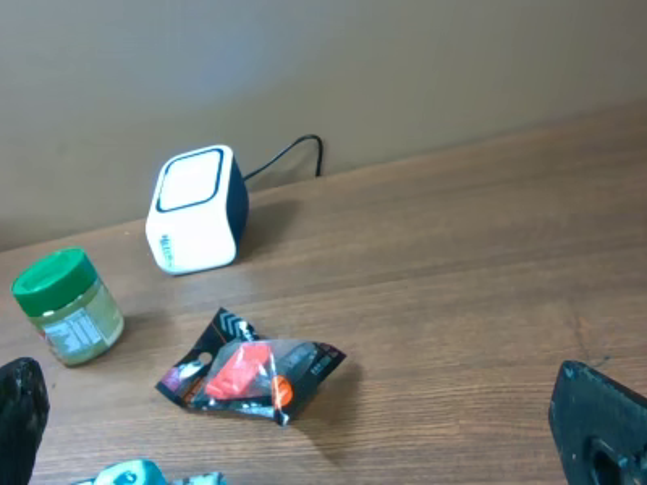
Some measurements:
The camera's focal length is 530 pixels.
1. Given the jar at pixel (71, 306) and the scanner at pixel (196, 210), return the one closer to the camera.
The jar.
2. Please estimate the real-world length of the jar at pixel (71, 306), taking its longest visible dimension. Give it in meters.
0.097 meters.
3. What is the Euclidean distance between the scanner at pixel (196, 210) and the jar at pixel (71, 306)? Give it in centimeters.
14.3 centimeters.
